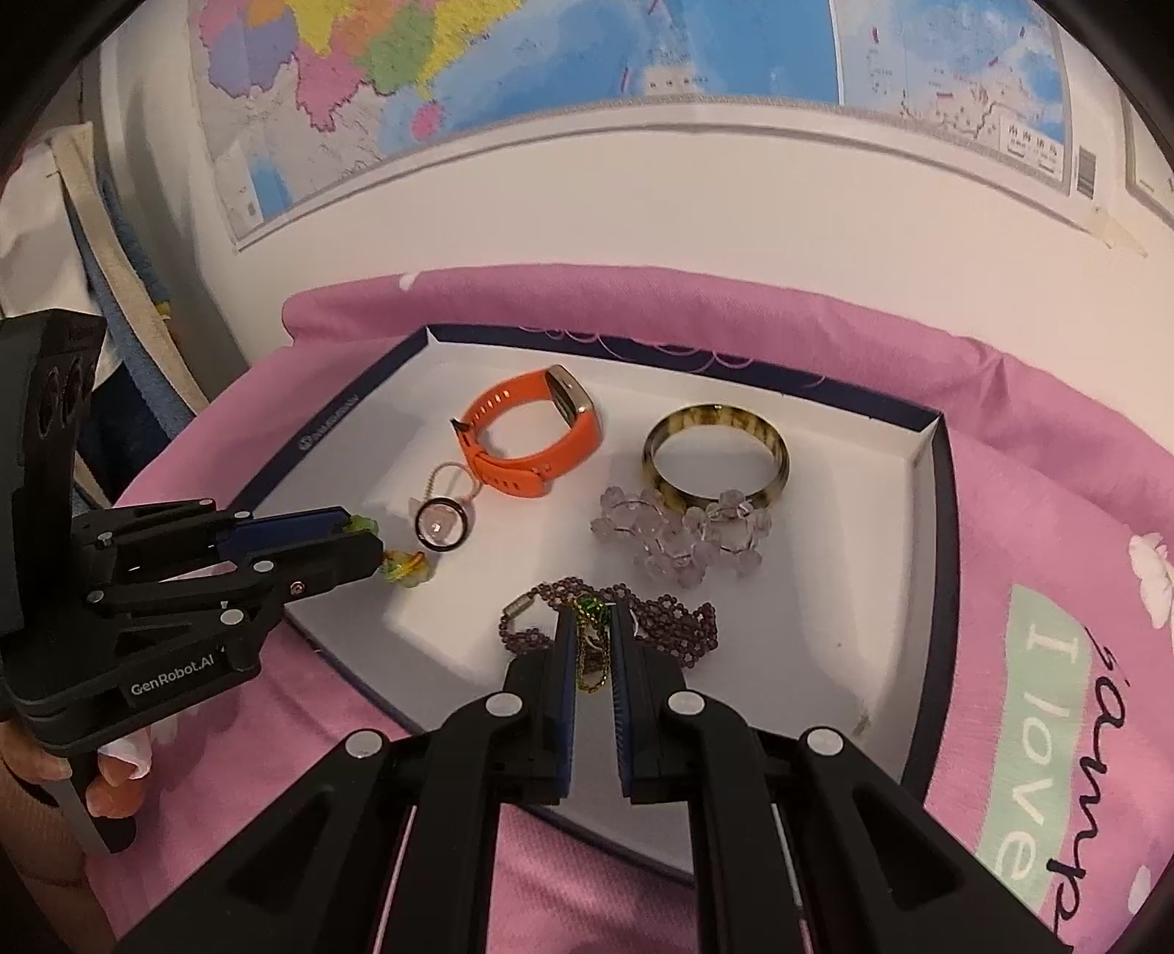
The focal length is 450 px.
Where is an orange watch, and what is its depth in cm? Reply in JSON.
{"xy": [515, 475], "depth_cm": 17.4}
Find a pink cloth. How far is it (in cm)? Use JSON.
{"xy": [246, 750], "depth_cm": 12.4}
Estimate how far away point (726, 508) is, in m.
0.151
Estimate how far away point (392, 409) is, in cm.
25.1
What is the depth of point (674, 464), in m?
0.186
